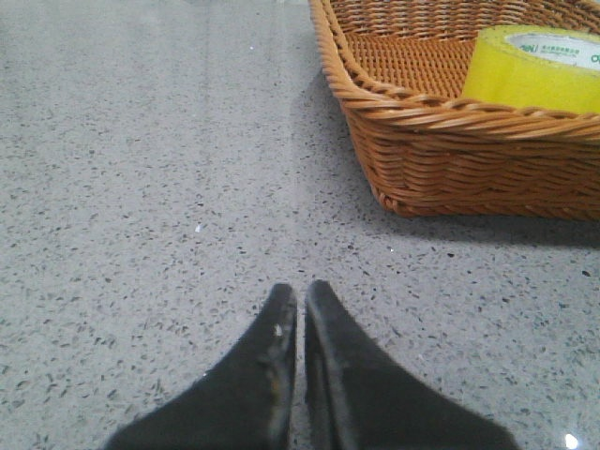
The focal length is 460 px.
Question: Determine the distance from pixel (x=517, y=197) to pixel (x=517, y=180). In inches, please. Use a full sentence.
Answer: The estimated distance from pixel (x=517, y=180) to pixel (x=517, y=197) is 0.6 inches.

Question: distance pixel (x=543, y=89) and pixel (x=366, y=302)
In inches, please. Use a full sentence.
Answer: As the crow flies, pixel (x=543, y=89) to pixel (x=366, y=302) is 5.8 inches.

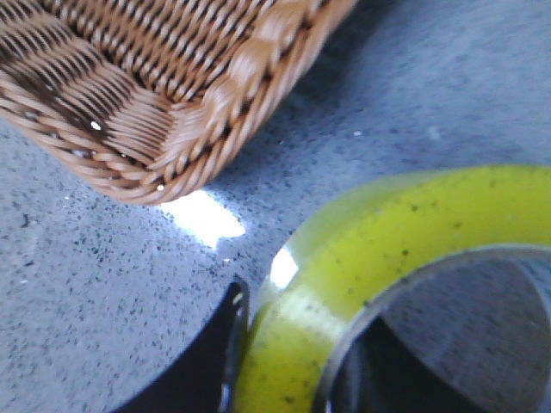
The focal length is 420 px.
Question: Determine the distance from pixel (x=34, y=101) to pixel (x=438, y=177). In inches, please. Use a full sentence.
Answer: The estimated distance from pixel (x=438, y=177) to pixel (x=34, y=101) is 5.7 inches.

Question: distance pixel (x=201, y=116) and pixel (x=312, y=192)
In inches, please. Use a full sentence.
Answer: As the crow flies, pixel (x=201, y=116) to pixel (x=312, y=192) is 2.6 inches.

